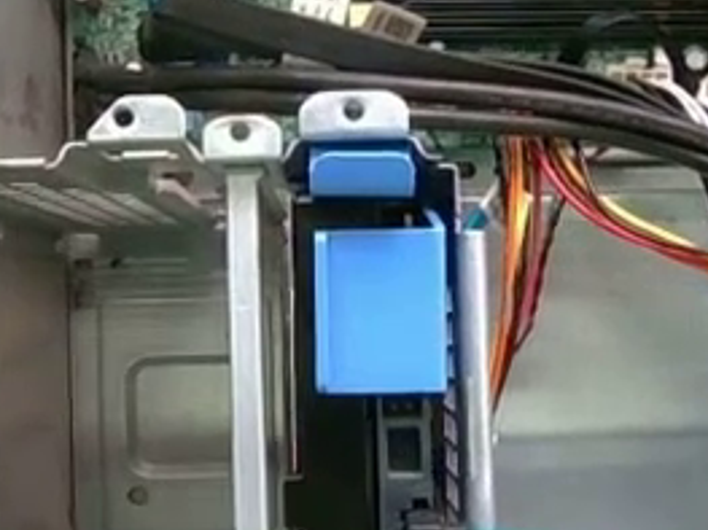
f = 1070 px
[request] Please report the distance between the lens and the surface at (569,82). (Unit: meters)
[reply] Estimated at 0.252 meters.
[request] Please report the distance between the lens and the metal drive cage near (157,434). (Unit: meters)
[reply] Estimated at 0.322 meters.
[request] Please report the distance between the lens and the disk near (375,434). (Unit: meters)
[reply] Estimated at 0.173 meters.
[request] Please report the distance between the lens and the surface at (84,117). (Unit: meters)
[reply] Estimated at 0.302 meters.
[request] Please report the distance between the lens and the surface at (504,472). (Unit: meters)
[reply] Estimated at 0.326 meters.
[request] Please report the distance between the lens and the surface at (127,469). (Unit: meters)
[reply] Estimated at 0.321 meters.
